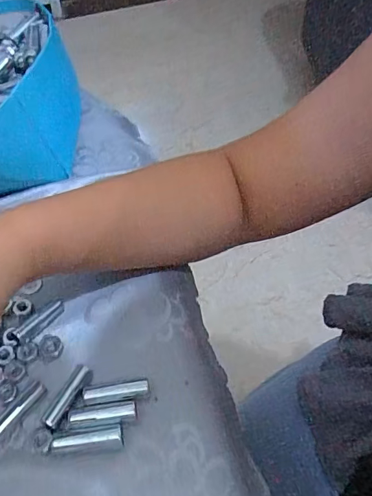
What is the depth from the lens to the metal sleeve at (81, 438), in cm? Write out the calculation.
Edge pixels: (48, 447), (123, 436)
True size parallel to the image plane ≈ 4.2 cm
Apparent size = √((123 − 48)² + (447 − 436)²) = 76 px
Focal length ≈ 440 px
Distance = focal length × true size / apparent size = 440 × 4.2 / 76 = 24.3 cm
